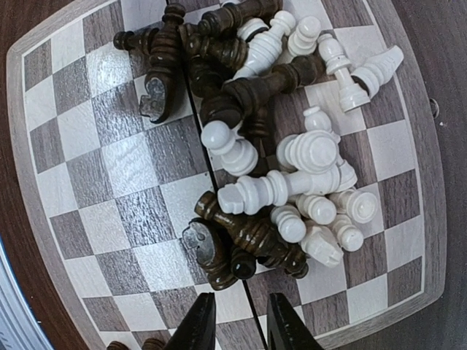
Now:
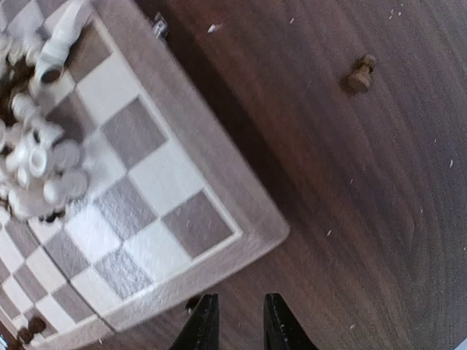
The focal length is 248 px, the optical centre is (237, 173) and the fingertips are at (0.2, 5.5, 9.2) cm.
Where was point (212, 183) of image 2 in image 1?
[427, 253]
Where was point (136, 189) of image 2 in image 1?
[384, 246]
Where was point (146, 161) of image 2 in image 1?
[399, 225]
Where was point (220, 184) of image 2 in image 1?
[430, 255]
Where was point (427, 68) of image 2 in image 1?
out of view
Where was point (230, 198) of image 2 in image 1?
[429, 266]
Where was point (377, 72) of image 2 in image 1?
out of view
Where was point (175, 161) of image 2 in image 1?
[416, 231]
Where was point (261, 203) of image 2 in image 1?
[441, 273]
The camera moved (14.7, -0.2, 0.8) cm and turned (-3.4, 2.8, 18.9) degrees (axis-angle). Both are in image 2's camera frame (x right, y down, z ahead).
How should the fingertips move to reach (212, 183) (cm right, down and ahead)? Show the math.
Same point in image 1: (427, 253)
Lens distortion: too large to triangulate
Depth by eye ~ 12.9 cm
Right of the camera = (x - centre x) * depth / focal length = (212 - 237) * 12.9 / 248 = -1.3 cm
Down from the camera = (y - centre y) * depth / focal length = (183 - 173) * 12.9 / 248 = 0.5 cm
From the fingertips = (right, down, depth) - fingertips = (-1.3, 0.5, 12.9) - (0.2, 5.5, 9.2) = (-1.5, -5.0, 3.7) cm
Is that point where the fingertips would close? no
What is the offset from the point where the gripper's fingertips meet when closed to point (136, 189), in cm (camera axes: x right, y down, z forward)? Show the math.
Same point in image 1: (384, 246)
Lens distortion: too large to triangulate
Depth by eye ~ 12.7 cm
Right of the camera ~ -5.4 cm
Down from the camera ~ 0.9 cm
From the fingertips = (right, down, depth) - fingertips = (-5.4, 0.9, 12.7) - (0.2, 5.5, 9.2) = (-5.6, -4.6, 3.5) cm
Is that point where the fingertips would close? no
